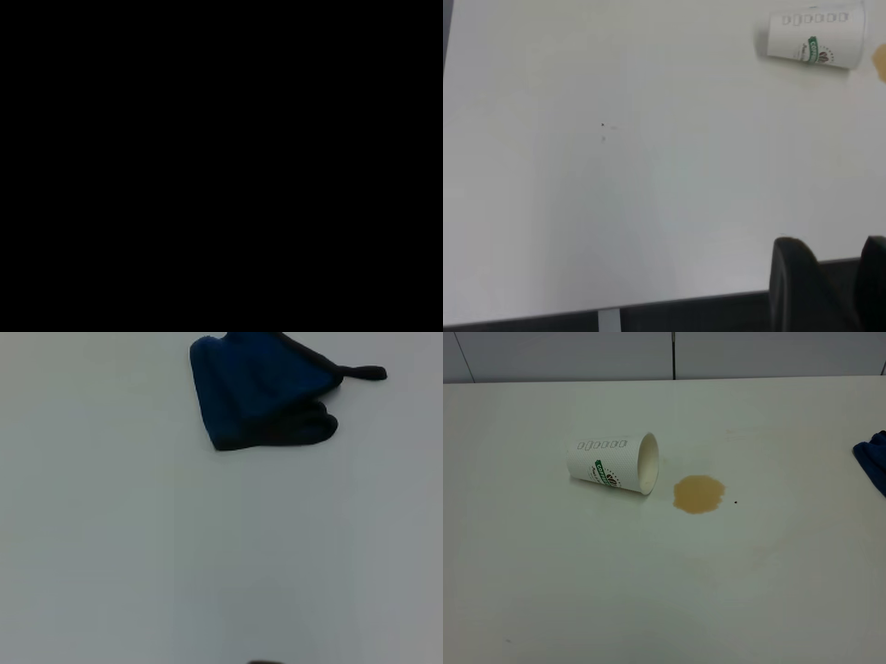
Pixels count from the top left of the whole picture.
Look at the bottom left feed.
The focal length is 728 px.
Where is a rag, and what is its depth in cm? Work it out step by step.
Pixel: (259, 399)
Edges: (195, 384), (385, 372)
Span in pixels = √((385 − 195)² + (384 − 372)²) = 190 px
Actual span ≈ 16.1 cm
Depth = focal length × actual span / span in pixels = 728 × 16.1 / 190 = 61.7 cm
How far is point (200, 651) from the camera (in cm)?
49.3
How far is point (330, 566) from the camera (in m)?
0.52
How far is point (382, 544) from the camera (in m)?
0.53
